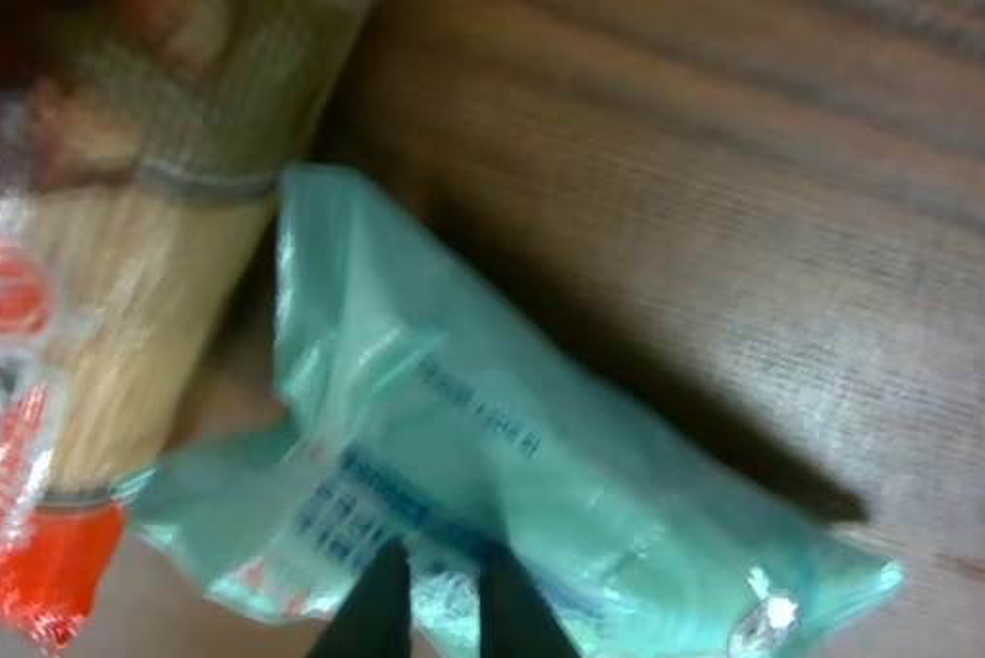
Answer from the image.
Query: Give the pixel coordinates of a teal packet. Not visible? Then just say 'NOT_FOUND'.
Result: [505, 444]
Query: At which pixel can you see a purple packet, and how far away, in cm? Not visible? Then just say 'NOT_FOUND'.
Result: NOT_FOUND
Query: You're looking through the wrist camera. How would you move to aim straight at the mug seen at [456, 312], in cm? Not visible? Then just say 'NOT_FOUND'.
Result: NOT_FOUND
